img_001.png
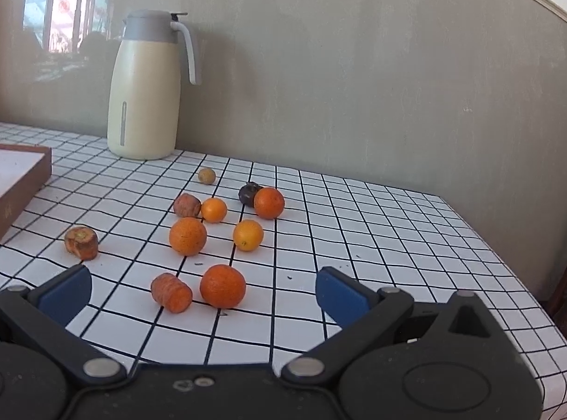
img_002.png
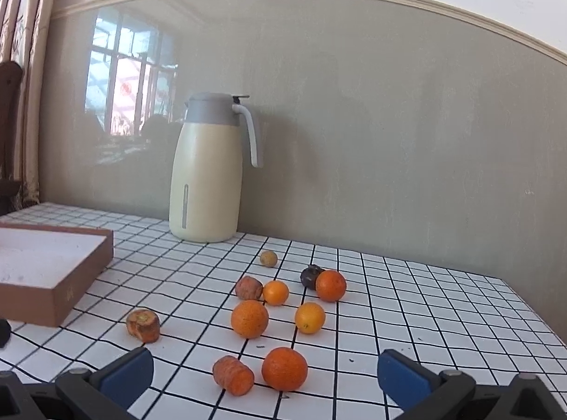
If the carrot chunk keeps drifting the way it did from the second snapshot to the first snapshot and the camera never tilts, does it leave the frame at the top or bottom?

top

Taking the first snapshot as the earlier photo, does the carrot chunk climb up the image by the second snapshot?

no

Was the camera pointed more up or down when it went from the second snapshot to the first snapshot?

down

